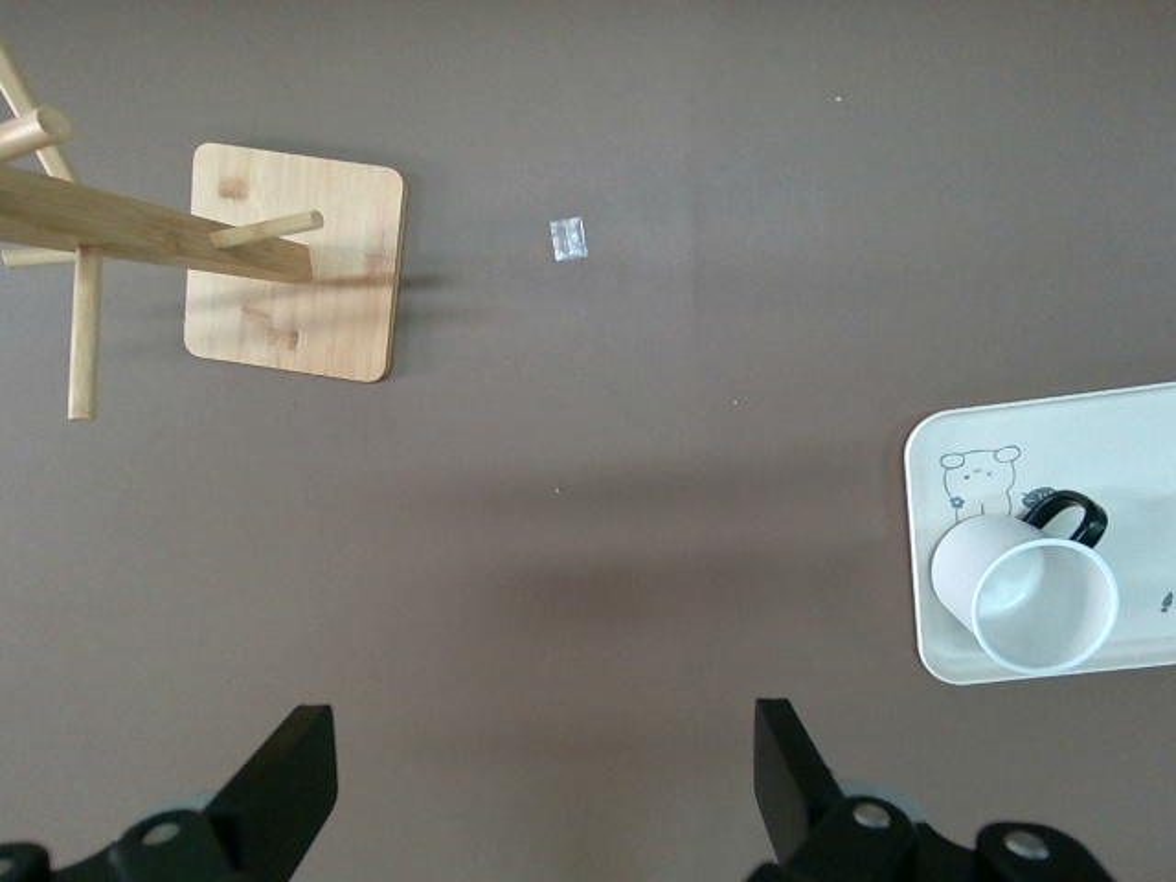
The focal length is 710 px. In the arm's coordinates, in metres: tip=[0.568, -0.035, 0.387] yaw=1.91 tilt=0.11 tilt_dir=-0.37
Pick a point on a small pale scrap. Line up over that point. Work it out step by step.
Small pale scrap: pixel (570, 247)
Spot straight below the gripper: (616, 443)
Offset right in the picture ≈ -0.032 m
Offset up in the picture ≈ 0.147 m
Picture right, in the arm's axes = (cos(yaw), sin(yaw)) = (cos(1.91), sin(1.91)) = (-0.333, 0.943)
Picture up, in the arm's axes = (-sin(yaw), cos(yaw)) = (-0.943, -0.333)
Move = offset right × picture right + offset up × picture up = -0.032 × (-0.333, 0.943) + 0.147 × (-0.943, -0.333) = (-0.128, -0.079) m
Target = tip + move = (0.568, -0.035) + (-0.128, -0.079) = (0.440, -0.114) m
Distance to move = √((-0.128)² + (-0.079)²) = 0.150 m
Lined up already (within 0.02 m)? 0.150 ≥ 0.02, so no
